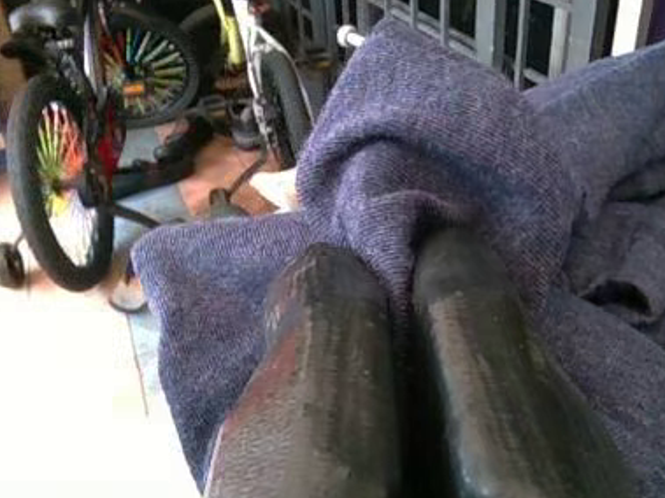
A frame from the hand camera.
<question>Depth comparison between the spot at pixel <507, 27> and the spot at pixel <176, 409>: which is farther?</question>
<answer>The spot at pixel <507, 27>.</answer>
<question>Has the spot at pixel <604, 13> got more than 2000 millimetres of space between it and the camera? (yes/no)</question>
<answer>No.</answer>
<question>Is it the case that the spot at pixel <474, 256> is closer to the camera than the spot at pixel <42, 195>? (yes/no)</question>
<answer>Yes.</answer>
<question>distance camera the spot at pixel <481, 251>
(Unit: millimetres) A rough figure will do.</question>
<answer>About 85 millimetres.</answer>
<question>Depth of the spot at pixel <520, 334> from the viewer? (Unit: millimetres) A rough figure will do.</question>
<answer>About 69 millimetres.</answer>
